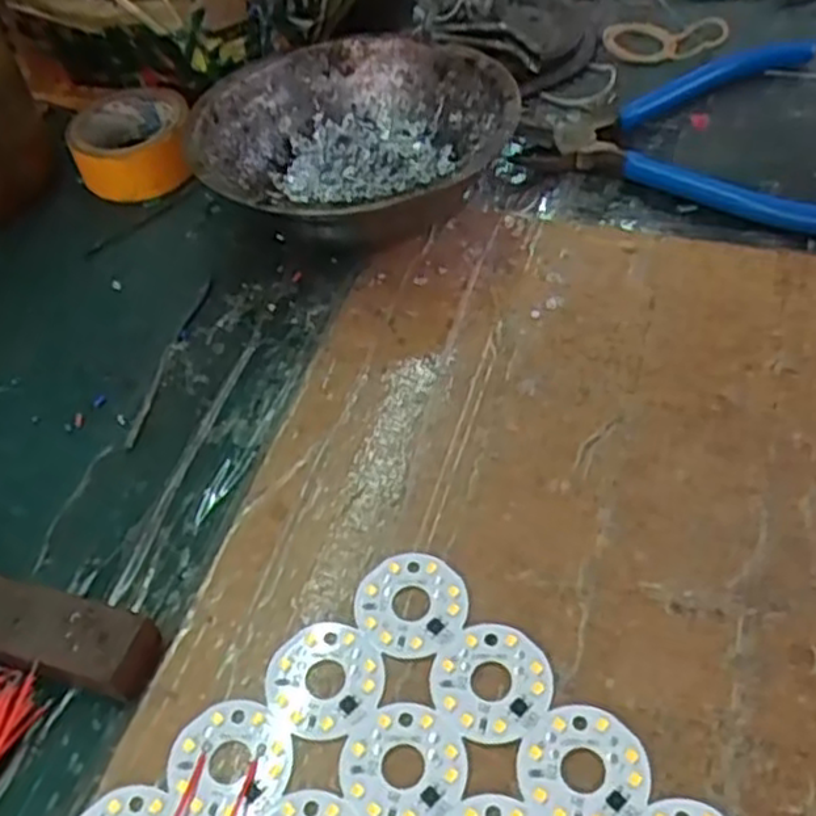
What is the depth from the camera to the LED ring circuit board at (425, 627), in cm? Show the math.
Edges: (353, 606), (469, 606)
Physical span parallel to the image plane ≈ 3.2 cm
Span in the image = 469 - 353 = 116 px
Focal length ≈ 870 px
Distance from the camera = focal length × physical span / span in the image = 870 × 3.2 / 116 = 24.0 cm
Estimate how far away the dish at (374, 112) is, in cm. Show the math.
Edges: (191, 164), (515, 82)
Physical span parallel to the image plane ≈ 13.3 cm
Span in the image = √((515 - 191)² + (164 - 82)²) = 334 px
Distance from the camera = focal length × physical span / span in the image = 870 × 13.3 / 334 = 34.6 cm
